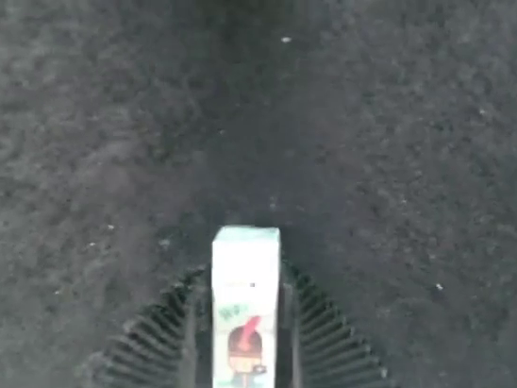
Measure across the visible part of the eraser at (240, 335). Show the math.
True size ~ 1.8 cm
Edge pixels: (214, 335), (276, 337)
Size in pixels = sqrt((276 - 214)**2 + (337 - 335)**2) = 62 px
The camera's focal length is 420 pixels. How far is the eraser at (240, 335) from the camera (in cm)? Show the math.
Distance from the camera = focal length * true size / size in pixels = 420 * 1.8 / 62 = 12.2 cm
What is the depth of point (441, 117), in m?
0.129
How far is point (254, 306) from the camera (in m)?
0.120
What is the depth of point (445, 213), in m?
0.136
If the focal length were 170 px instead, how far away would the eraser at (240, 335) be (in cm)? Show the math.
Distance from the camera = focal length * true size / size in pixels = 170 * 1.8 / 62 = 4.9 cm
